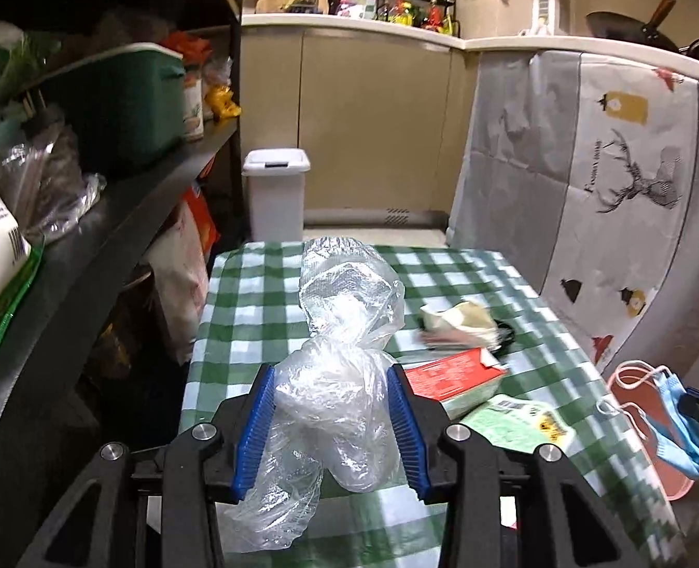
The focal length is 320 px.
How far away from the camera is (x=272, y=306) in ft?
1.21

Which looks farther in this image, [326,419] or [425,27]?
[425,27]

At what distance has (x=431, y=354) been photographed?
327 mm

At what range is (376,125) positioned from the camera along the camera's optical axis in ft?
3.44

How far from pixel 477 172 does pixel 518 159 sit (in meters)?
0.23

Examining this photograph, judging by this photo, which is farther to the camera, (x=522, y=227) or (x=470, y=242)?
(x=470, y=242)

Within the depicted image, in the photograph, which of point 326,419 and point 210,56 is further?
point 210,56

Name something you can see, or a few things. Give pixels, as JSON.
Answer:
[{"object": "clear plastic bag", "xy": [338, 369]}]

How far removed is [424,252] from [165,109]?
17.76 inches

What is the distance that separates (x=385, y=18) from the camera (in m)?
1.13

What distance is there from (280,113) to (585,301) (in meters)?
1.05

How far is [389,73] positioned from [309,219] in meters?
0.64

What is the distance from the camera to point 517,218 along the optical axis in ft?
2.67

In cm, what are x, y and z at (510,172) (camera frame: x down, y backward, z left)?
(-32.8, -81.7, -47.8)

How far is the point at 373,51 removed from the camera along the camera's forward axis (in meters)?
0.88

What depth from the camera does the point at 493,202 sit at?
92.2 cm

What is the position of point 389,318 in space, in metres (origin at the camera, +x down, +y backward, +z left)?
(0.016, -0.151, -0.019)

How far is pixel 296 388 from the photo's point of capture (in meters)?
0.11
